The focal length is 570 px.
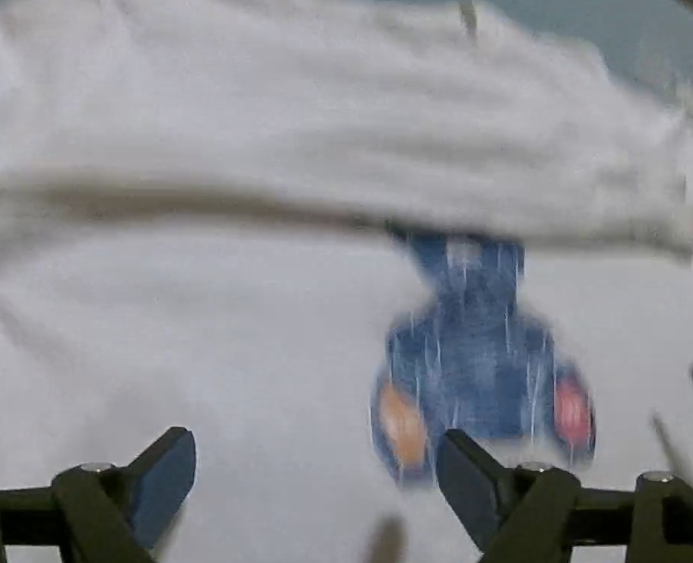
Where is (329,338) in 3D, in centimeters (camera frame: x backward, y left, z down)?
(-20.8, 0.6, 2.1)

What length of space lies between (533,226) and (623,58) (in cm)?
32.5

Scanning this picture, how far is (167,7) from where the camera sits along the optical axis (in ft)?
0.918

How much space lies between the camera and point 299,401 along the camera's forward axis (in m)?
0.191

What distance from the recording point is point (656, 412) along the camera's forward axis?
240mm

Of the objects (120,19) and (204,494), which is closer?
(204,494)

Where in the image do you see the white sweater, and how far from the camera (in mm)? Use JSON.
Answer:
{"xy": [210, 325], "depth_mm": 195}

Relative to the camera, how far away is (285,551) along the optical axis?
0.532ft

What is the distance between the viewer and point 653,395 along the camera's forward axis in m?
0.245

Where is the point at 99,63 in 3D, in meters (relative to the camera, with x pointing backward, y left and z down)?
(-0.242, 0.117, -0.107)

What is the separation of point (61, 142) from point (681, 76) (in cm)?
61.0

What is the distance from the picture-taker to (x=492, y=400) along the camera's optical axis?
215 millimetres

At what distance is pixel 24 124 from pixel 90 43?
6.7 cm

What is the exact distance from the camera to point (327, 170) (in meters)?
0.249

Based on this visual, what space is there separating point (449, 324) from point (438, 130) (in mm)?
116

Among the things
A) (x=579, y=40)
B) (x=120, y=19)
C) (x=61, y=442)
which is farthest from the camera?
(x=579, y=40)

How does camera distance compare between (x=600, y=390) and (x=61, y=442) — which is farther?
(x=600, y=390)

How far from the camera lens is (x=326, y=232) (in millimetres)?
234
